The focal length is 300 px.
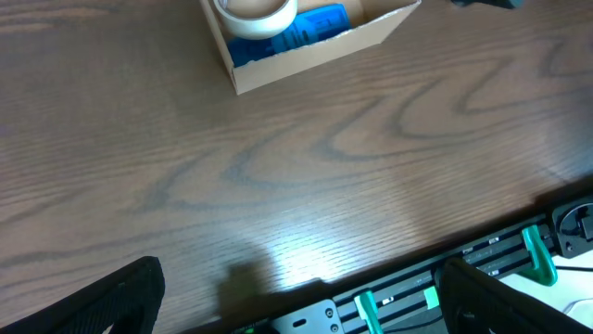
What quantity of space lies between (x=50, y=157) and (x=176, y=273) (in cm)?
18.8

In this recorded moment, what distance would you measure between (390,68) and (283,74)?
0.139 meters

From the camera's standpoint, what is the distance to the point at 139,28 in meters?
0.340

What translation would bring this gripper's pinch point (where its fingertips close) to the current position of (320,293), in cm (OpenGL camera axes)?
(2.7, -12.0, -27.1)

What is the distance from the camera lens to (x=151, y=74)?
342mm

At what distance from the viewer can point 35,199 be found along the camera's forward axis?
325mm

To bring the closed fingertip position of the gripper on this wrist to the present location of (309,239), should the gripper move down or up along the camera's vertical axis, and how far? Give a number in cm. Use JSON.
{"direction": "down", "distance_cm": 5.4}

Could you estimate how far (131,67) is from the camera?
1.111ft

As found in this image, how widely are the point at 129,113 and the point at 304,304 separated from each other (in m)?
0.299

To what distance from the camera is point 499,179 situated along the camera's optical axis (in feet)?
1.314

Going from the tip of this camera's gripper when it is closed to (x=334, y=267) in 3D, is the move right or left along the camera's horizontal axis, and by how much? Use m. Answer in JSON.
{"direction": "right", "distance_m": 0.046}

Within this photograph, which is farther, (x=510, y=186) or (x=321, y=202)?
(x=510, y=186)

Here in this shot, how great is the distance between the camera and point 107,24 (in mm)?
335

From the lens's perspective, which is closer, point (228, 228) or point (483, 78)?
point (228, 228)

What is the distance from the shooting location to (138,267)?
3.26 inches

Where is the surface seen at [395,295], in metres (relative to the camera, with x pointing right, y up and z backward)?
(0.117, -0.154, -0.361)

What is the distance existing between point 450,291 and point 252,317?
0.318m

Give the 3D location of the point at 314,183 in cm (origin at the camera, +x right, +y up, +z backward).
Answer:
(1.9, -1.9, -36.6)

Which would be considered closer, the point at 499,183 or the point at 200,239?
the point at 200,239

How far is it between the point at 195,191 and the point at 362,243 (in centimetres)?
21.1

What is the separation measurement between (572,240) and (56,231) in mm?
622

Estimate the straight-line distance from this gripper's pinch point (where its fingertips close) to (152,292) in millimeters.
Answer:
43

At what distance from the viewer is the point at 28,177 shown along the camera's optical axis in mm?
324

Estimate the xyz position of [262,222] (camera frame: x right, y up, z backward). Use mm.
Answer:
(-43, -65, -358)

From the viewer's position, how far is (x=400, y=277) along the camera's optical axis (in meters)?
0.363
